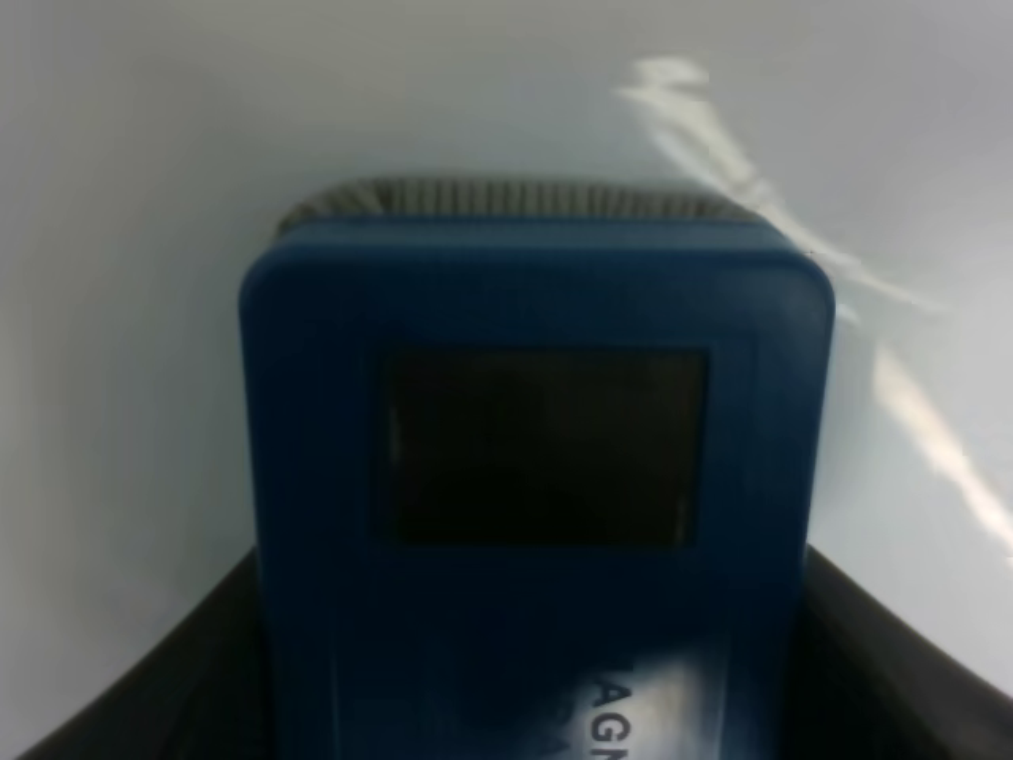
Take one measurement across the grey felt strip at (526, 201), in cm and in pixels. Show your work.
Physical size: about 4.9 cm
Opposite edges: (292, 208), (723, 196)
Size in the image = sqrt((723 - 292)^2 + (208 - 196)^2) = 431 px
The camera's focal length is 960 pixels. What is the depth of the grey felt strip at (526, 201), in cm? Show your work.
Distance from the camera = focal length * physical size / size in the image = 960 * 4.9 / 431 = 10.9 cm
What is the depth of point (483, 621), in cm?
10.0
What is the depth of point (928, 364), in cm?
11.9
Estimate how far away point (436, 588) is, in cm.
9.8
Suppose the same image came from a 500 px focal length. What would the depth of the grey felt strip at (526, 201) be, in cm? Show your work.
Distance from the camera = focal length * physical size / size in the image = 500 * 4.9 / 431 = 5.7 cm
